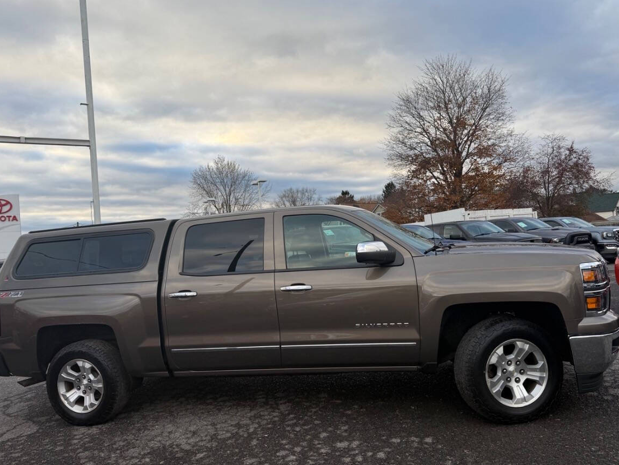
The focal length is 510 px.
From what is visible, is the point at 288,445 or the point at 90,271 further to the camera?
the point at 90,271

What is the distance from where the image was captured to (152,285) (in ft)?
14.4

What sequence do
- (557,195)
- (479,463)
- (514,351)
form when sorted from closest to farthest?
(479,463) → (514,351) → (557,195)

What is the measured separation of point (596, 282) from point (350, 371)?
1.99 m

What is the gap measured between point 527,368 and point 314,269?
1801 millimetres

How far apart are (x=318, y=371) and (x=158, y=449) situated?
54.0 inches

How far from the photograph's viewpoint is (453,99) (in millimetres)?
37445

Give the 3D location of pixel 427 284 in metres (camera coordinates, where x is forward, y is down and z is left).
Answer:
(3.91, 0.40, -0.92)

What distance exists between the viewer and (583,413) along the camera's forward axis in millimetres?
3853

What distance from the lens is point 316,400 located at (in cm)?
462

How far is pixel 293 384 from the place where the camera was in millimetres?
5186

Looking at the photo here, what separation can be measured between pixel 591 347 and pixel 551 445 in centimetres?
78

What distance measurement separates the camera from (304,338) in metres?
4.11

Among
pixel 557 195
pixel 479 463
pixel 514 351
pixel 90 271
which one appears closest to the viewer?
pixel 479 463

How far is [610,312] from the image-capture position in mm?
3884

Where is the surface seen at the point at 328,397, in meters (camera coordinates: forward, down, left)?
(4.69, 1.53, -0.18)

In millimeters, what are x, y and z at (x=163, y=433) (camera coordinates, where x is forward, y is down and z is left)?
(4149, 1657, 1205)

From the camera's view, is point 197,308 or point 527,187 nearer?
point 197,308

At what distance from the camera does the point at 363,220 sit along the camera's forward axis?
4248 mm

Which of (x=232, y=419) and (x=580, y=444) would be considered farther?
(x=232, y=419)

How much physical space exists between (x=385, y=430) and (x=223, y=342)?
1.48 m

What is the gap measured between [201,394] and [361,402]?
5.61ft

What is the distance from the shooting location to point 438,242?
16.8 feet
